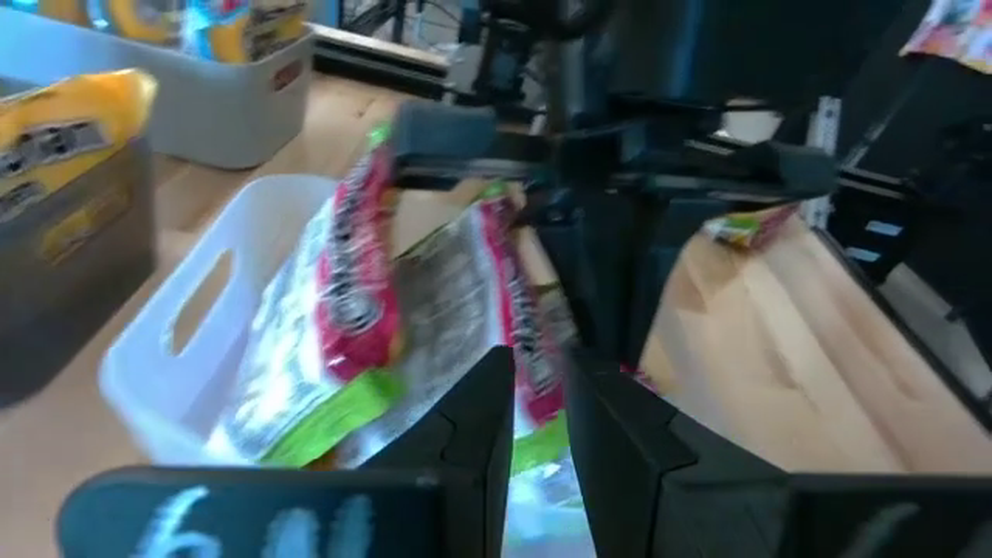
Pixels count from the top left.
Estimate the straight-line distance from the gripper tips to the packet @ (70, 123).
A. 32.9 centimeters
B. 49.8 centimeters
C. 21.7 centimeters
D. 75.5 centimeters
C.
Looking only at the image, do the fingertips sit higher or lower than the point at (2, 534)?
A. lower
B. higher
B.
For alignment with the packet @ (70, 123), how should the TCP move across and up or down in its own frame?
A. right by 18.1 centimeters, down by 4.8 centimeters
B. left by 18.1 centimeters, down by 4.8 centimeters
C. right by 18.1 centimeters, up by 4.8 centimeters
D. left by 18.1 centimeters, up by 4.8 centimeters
D.
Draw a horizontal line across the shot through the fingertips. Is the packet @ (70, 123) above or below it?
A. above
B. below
A.
